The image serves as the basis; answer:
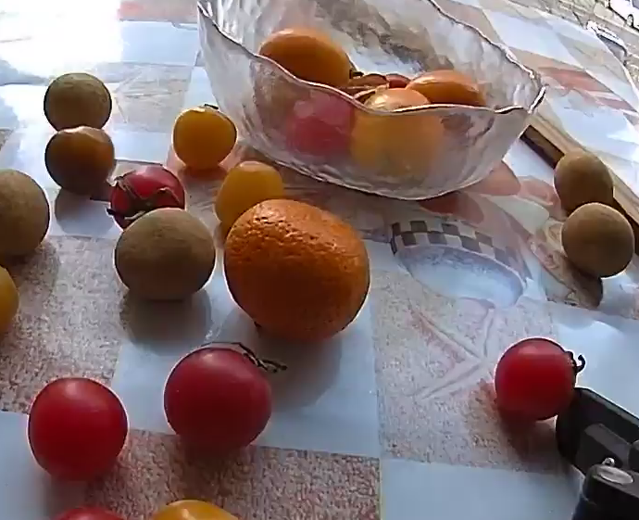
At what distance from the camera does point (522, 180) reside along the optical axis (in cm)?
24.2

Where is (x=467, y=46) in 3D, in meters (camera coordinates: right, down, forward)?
(0.070, -0.096, 0.240)

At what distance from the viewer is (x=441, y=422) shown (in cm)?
14.1

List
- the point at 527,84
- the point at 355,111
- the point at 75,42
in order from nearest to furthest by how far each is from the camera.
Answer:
the point at 355,111
the point at 527,84
the point at 75,42

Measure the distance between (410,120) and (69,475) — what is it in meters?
0.13

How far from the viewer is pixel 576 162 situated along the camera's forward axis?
224 millimetres

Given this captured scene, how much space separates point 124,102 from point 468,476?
0.19 m

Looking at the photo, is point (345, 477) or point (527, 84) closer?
point (345, 477)

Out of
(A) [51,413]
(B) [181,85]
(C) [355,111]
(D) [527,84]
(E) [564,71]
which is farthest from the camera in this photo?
(E) [564,71]

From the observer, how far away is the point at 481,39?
0.23 metres

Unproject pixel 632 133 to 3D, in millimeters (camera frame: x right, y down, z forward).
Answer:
(203, -89, 323)

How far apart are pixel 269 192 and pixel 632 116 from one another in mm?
302

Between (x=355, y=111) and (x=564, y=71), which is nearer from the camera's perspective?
(x=355, y=111)

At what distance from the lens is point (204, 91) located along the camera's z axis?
24.5 cm

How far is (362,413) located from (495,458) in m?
0.04

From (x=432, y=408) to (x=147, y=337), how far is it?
0.08m

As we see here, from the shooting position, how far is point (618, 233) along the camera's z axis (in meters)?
0.19

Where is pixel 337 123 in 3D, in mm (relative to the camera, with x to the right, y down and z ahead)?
(7, -40, 168)

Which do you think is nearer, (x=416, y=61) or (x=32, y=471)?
(x=32, y=471)

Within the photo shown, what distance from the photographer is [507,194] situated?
23.0cm

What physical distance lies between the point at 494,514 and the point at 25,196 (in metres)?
0.15

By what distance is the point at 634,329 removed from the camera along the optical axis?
0.620 ft

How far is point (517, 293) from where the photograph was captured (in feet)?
0.61
